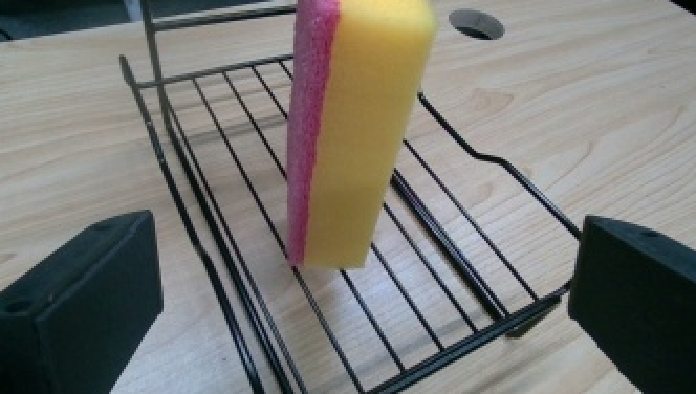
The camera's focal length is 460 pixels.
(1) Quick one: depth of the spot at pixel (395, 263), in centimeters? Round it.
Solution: The camera is 23 centimeters from the spot at pixel (395, 263).
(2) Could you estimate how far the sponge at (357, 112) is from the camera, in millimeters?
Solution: Its depth is about 120 millimeters.
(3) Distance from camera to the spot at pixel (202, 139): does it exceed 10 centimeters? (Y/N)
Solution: Y
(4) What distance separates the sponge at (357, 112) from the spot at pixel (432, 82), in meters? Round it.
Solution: Around 0.24 meters, point to point.
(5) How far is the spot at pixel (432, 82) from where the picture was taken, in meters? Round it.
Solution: Close to 0.34 meters.
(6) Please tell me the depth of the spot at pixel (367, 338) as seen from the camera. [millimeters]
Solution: 206 millimeters, roughly.
